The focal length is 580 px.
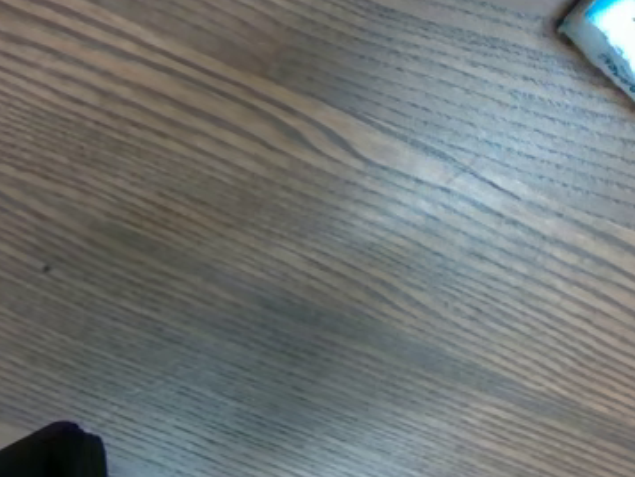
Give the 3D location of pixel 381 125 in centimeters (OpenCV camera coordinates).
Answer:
(2.4, -4.2, 21.5)

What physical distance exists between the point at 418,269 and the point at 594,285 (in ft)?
0.232

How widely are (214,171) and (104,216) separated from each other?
4.4cm

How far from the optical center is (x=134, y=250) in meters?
0.224

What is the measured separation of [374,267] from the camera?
0.222 meters

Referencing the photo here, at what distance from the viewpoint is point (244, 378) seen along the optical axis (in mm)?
229

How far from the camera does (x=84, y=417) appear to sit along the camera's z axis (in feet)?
0.765

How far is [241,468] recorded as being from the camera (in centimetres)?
23.3

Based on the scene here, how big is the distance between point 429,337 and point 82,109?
0.155 metres

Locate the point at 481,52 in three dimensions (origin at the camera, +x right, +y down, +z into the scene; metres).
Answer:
(0.061, -0.069, 0.211)

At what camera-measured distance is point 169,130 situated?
0.219 m

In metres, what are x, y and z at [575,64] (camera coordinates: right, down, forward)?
(0.097, -0.065, 0.210)

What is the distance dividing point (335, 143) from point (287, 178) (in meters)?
0.022

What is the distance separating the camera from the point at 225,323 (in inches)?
8.91

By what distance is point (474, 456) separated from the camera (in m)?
0.229

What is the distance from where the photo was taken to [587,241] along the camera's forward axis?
21.7cm

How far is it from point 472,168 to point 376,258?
0.050 m

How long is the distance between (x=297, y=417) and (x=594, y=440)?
12.3 centimetres
